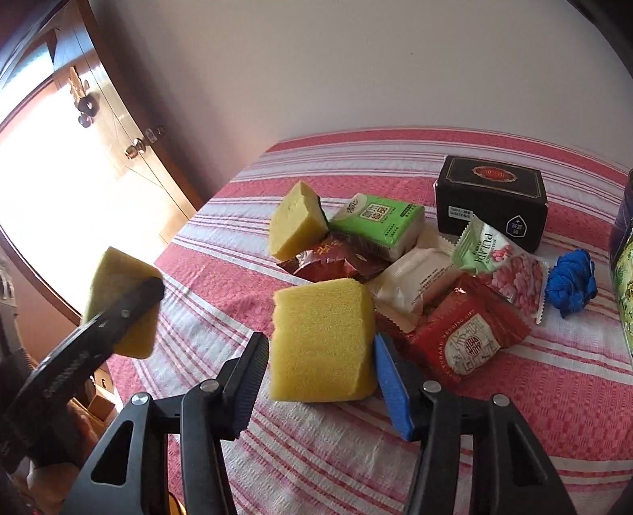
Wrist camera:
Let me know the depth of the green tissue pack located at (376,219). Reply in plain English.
17.5 cm, roughly.

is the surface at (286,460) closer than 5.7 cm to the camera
no

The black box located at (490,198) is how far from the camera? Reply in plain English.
Roughly 13.4 cm.

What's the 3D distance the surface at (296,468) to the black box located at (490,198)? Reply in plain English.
It comes to 20.2 cm.

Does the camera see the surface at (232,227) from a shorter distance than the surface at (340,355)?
no

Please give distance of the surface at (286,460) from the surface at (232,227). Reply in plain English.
Estimated: 27.8 cm.

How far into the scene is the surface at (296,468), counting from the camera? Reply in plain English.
9.9 cm, roughly.

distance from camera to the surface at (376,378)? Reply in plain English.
Maybe 10.8 cm.

